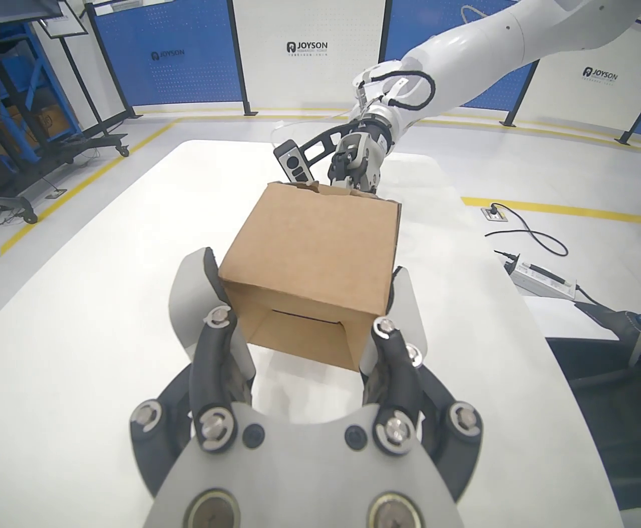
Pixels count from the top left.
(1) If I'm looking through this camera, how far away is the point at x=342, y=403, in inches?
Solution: 7.6 inches.
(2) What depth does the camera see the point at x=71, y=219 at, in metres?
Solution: 1.387 metres.
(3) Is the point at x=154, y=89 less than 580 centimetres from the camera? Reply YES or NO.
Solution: YES.
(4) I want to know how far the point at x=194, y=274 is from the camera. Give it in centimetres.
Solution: 9.7 centimetres.
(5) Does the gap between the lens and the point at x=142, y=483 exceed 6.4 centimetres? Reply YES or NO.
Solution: YES.
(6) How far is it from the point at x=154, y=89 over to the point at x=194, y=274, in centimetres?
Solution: 371.6 centimetres.
